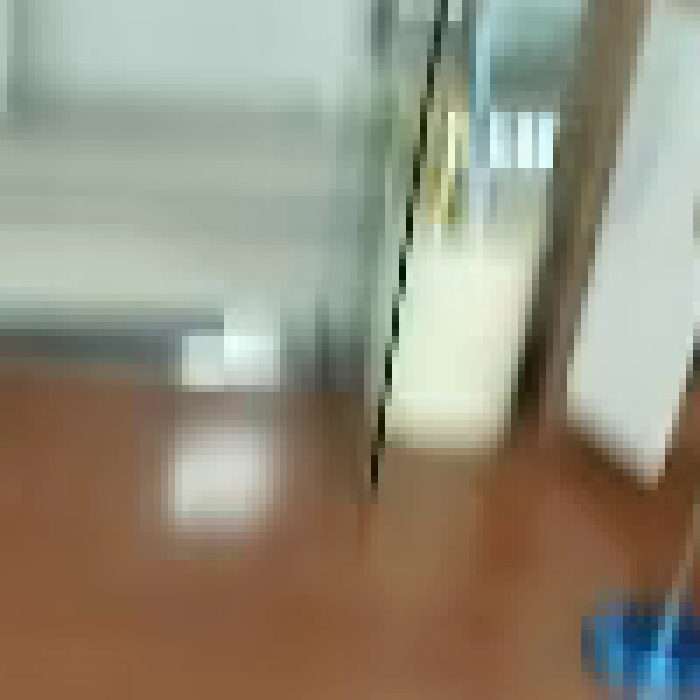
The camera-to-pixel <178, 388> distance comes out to 1.84m.
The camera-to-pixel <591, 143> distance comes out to 1.85m.
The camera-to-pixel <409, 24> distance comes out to 1.86m.
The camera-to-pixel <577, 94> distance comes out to 1.85m.
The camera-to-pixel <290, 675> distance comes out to 1.32m.
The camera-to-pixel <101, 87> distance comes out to 2.19m.
